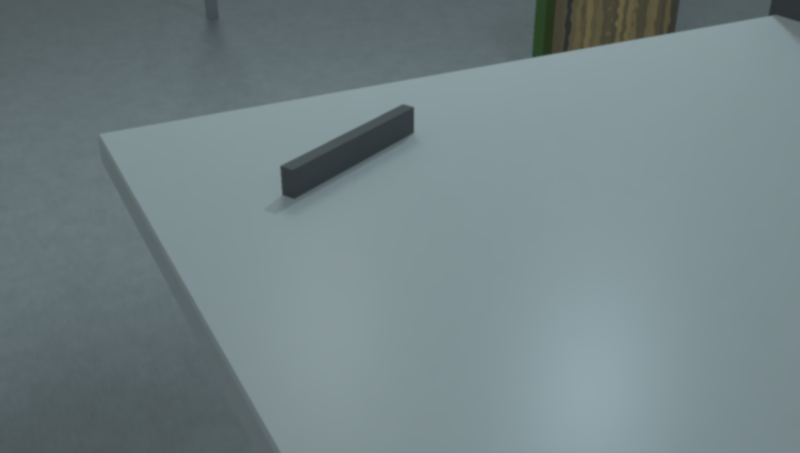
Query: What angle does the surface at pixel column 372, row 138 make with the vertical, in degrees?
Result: 0 deg
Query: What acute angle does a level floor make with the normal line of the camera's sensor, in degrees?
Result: 29 deg
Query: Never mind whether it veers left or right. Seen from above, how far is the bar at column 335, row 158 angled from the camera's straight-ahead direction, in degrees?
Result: 36 deg
